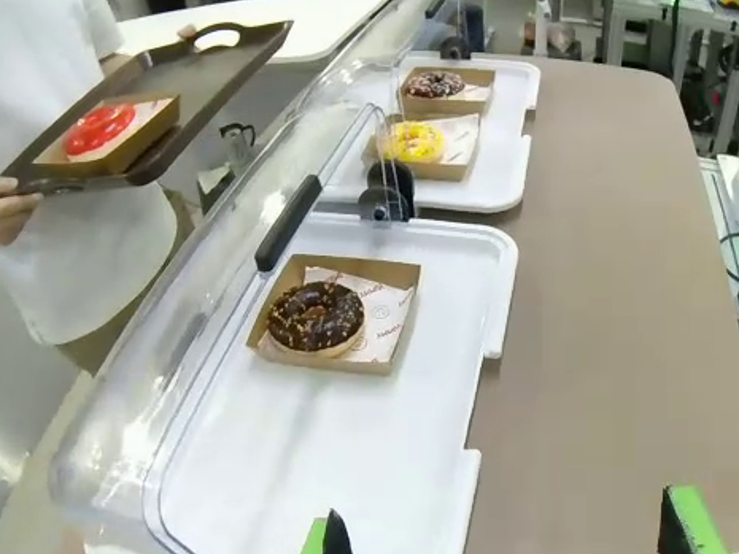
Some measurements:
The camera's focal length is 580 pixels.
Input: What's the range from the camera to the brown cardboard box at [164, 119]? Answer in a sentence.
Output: The z-distance from the camera to the brown cardboard box at [164, 119] is 52 cm.
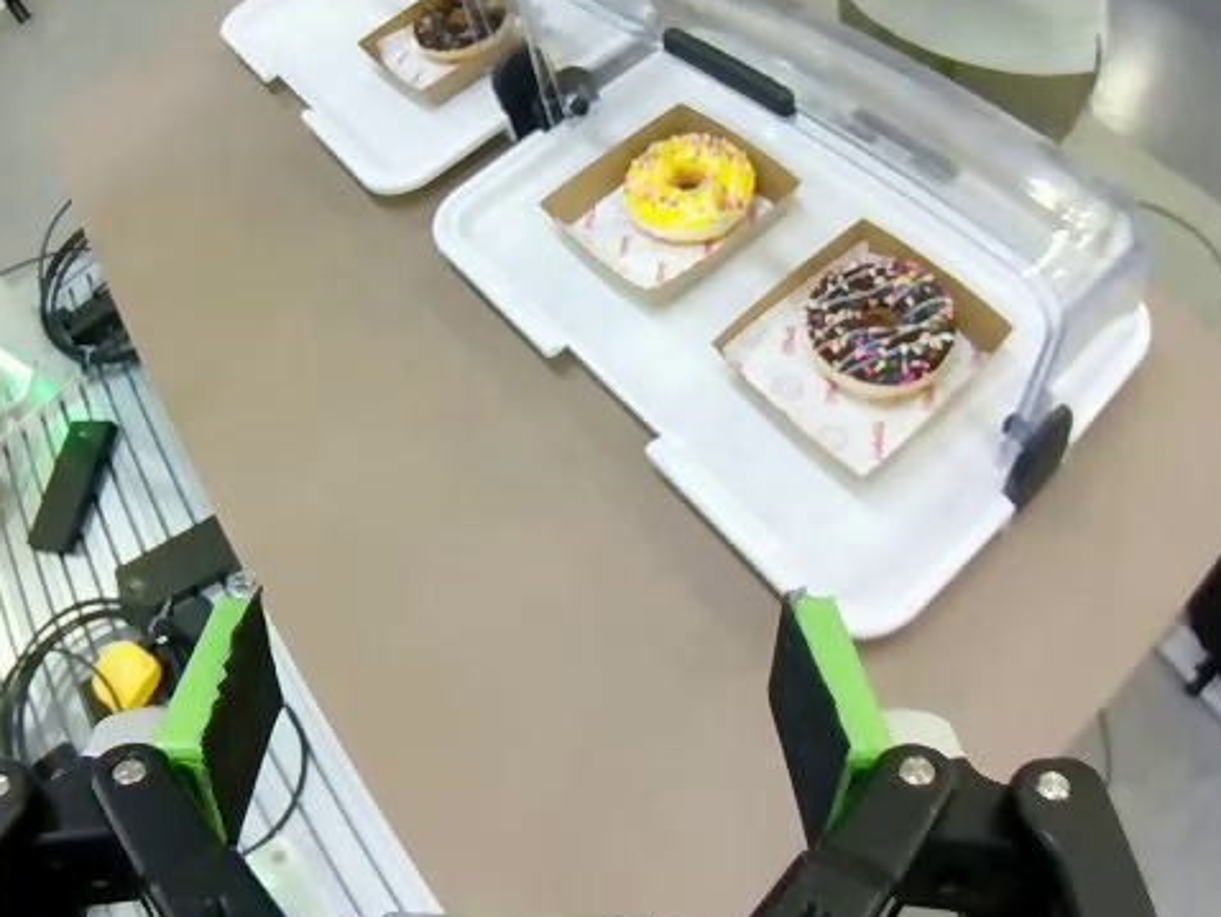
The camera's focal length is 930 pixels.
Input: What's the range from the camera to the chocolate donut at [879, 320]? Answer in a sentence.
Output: The z-distance from the camera to the chocolate donut at [879, 320] is 52 cm.
